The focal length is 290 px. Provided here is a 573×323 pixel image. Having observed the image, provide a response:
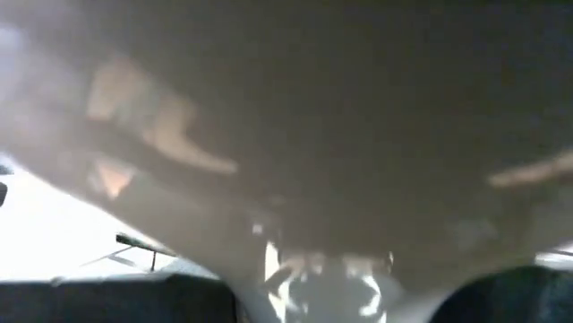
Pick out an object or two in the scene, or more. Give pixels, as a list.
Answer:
- pale lightbulb (312, 135)

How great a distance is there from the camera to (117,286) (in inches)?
1.40

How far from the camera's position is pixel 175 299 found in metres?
0.038

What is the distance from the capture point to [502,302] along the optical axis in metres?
0.044
